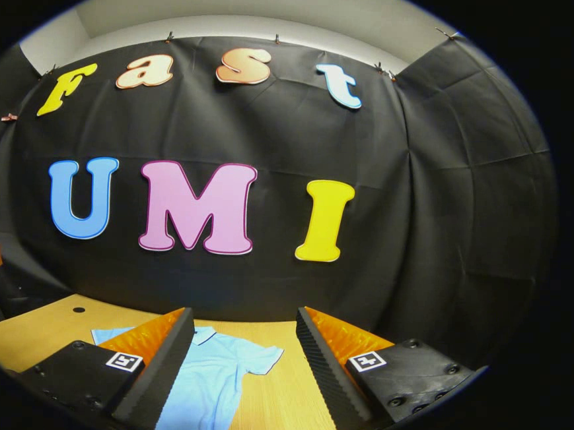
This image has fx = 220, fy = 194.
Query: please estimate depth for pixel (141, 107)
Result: 0.552 m.
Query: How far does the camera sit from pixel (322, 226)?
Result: 0.713 m.
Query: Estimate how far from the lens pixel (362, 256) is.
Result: 0.760 m.
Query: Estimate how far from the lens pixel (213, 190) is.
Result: 0.619 m.
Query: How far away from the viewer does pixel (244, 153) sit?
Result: 0.655 m.
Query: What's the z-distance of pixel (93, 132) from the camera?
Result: 0.481 m.
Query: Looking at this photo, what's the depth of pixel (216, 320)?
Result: 0.666 m.
